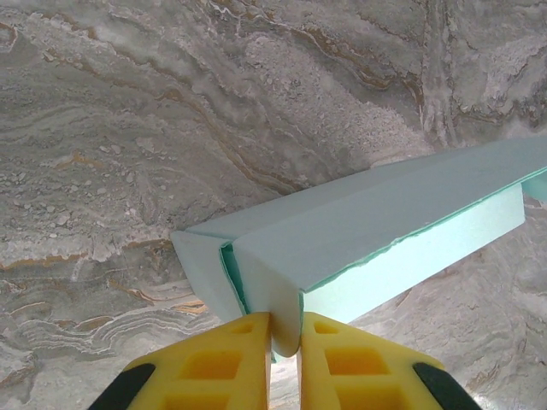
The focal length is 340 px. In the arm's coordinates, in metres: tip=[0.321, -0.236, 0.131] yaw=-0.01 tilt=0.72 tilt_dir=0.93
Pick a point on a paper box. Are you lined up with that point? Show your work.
Paper box: at (385, 214)
Going straight down, the gripper lands at: (282, 331)
Offset right in the image: about 0.035 m
Offset up in the image: about 0.033 m
Image right, in the arm's axes = (cos(yaw), sin(yaw)) = (cos(-0.01), sin(-0.01)) = (1.000, -0.010)
Image up, in the arm's axes = (-sin(yaw), cos(yaw)) = (0.010, 1.000)
Move = offset right * image right + offset up * image up = 0.035 * (1.000, -0.010) + 0.033 * (0.010, 1.000) = (0.035, 0.033) m
New position = tip + move = (0.321, -0.236) + (0.035, 0.033) = (0.356, -0.203) m
Length of the move = sqrt(0.035^2 + 0.033^2) = 0.048 m
Lined up (within 0.02 m)? 0.048 >= 0.02, so no
